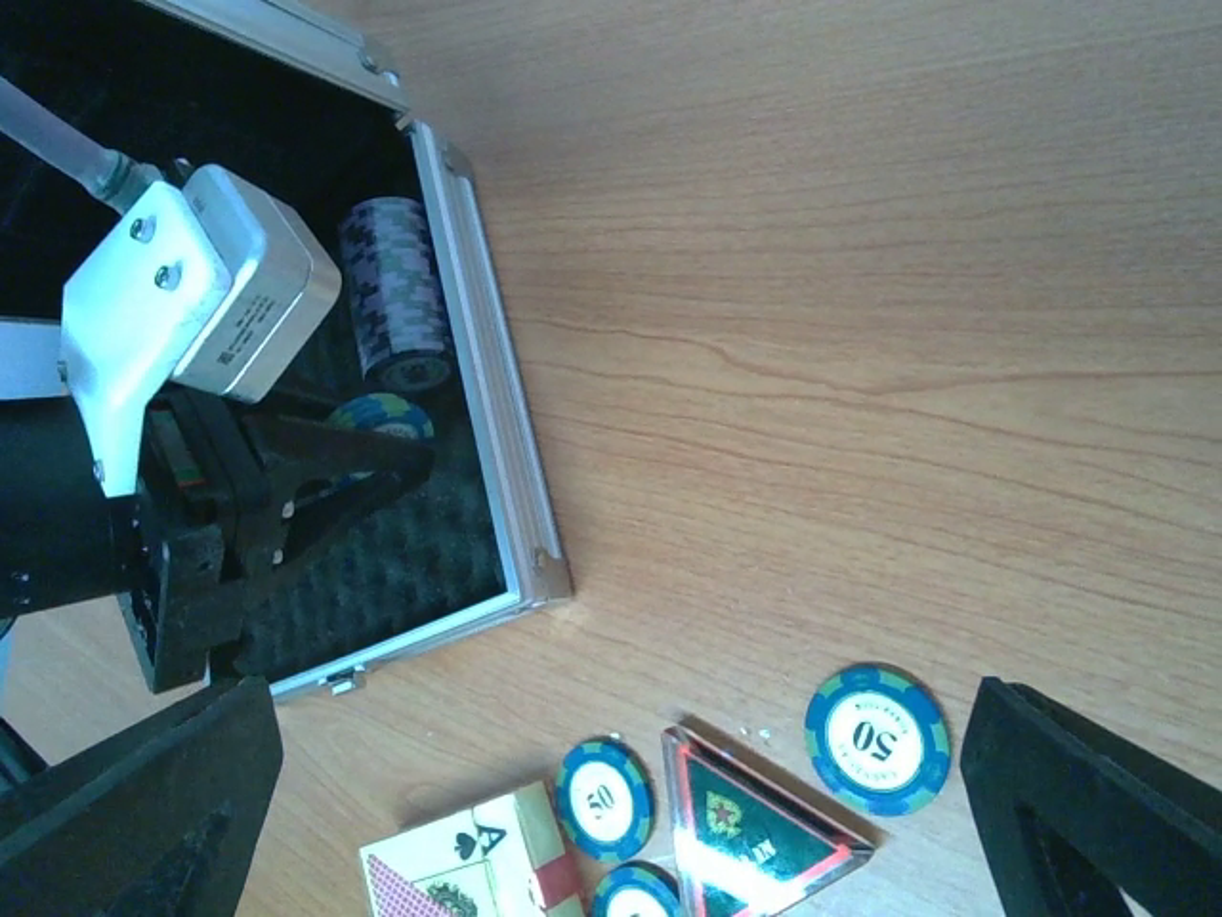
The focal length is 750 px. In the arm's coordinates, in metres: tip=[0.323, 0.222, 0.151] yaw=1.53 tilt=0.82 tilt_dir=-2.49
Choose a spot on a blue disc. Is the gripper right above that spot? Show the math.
Blue disc: at (875, 726)
Going straight down, the gripper lands at: (906, 643)
Offset right in the image: about -0.009 m
Offset up in the image: about -0.022 m
Image right, in the arm's axes = (cos(yaw), sin(yaw)) = (cos(1.53), sin(1.53)) = (0.041, 0.999)
Image up, in the arm's axes = (-sin(yaw), cos(yaw)) = (-0.999, 0.041)
Move = offset right * image right + offset up * image up = -0.009 * (0.041, 0.999) + (-0.022) * (-0.999, 0.041) = (0.022, -0.010) m
Target = tip + move = (0.323, 0.222) + (0.022, -0.010) = (0.345, 0.212) m
Length of the move = sqrt(0.022^2 + (-0.010)^2) = 0.024 m
Lined up (within 0.02 m)? 0.024 >= 0.02, so no
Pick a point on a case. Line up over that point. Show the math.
Case: at (264, 86)
Going straight down, the gripper lands at: (906, 643)
Offset right in the image: about -0.214 m
Offset up in the image: about 0.207 m
Image right, in the arm's axes = (cos(yaw), sin(yaw)) = (cos(1.53), sin(1.53)) = (0.041, 0.999)
Image up, in the arm's axes = (-sin(yaw), cos(yaw)) = (-0.999, 0.041)
Move = offset right * image right + offset up * image up = -0.214 * (0.041, 0.999) + 0.207 * (-0.999, 0.041) = (-0.216, -0.205) m
Target = tip + move = (0.323, 0.222) + (-0.216, -0.205) = (0.107, 0.017) m
Length of the move = sqrt((-0.216)^2 + (-0.205)^2) = 0.298 m
Already lined up (within 0.02 m)? 0.298 >= 0.02, so no
